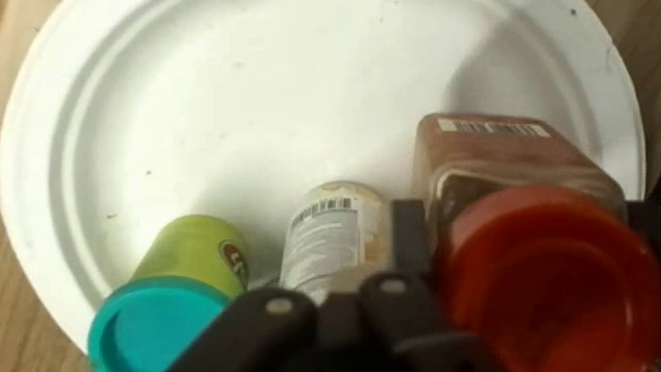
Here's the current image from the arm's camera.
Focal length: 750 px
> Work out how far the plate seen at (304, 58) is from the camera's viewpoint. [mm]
Close to 253 mm.
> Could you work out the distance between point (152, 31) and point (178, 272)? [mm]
It comes to 78 mm.
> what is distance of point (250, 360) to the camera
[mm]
Roughly 107 mm from the viewpoint.
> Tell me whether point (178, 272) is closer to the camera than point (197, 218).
Yes.
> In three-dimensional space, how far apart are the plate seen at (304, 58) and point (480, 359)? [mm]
Roughly 170 mm in a straight line.
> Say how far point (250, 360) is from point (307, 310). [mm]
15 mm or so.
